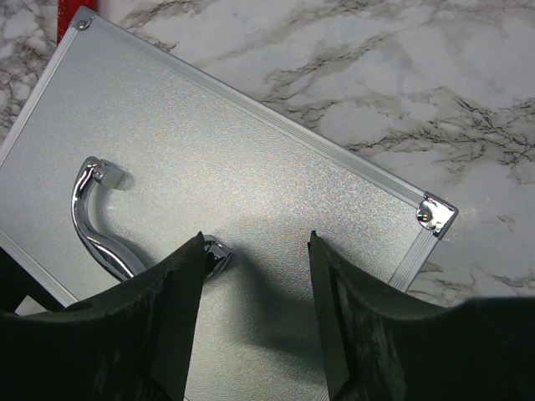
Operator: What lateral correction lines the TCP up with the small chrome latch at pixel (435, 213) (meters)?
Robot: right 0.074 m
